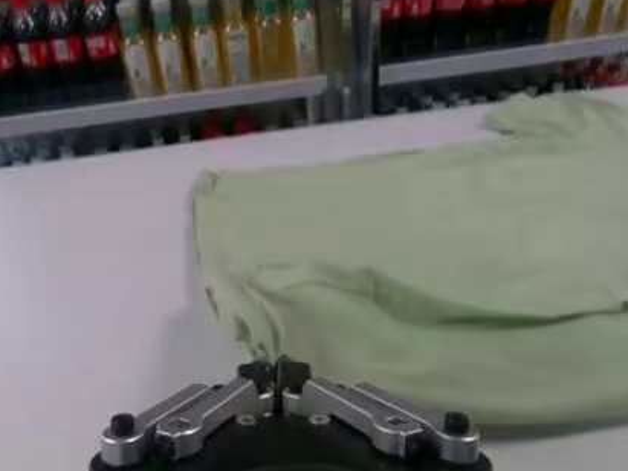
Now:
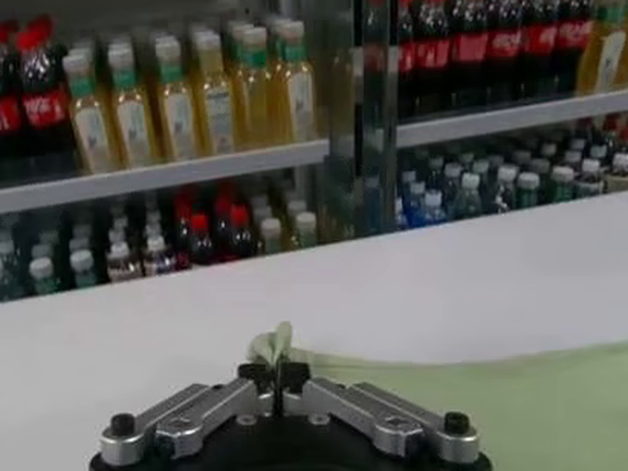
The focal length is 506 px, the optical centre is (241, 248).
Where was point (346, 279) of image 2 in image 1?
[289, 145]
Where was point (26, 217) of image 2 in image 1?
[84, 134]
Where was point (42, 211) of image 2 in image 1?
[97, 128]
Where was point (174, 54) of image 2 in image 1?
[203, 2]
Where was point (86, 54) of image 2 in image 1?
[133, 1]
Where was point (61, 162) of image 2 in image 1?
[113, 89]
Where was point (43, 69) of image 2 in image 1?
[101, 13]
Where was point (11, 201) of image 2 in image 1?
[75, 118]
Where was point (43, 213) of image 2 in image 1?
[98, 130]
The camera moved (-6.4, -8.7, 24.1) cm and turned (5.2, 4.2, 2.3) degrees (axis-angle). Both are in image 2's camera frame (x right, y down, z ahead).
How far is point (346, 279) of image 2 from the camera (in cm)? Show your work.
In image 1: (289, 145)
Lens distortion: small
Without the rotation = (289, 145) rotated by (-5.2, -4.2, -2.3) degrees = (248, 191)
Disparity in x = 248 − 346 = -98 px
Pixels from centre = 248 − 241 = 7 px
Depth = (focal length × move right − pixels from centre × move ahead) / disparity = (506 × (-6.4) − 7 × 24.1) / (-98) = (-3238.4 − 168.7) / (-98) = -3407.1 / (-98) = 34.8 cm
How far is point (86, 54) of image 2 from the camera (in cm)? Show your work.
In image 1: (133, 1)
Lens distortion: small
Without the rotation = (133, 1) rotated by (-5.2, -4.2, -2.3) degrees = (90, 57)
Disparity in x = 90 − 86 = 4 px, too small to triangulate
Estimated depth ≈ 81.6 cm
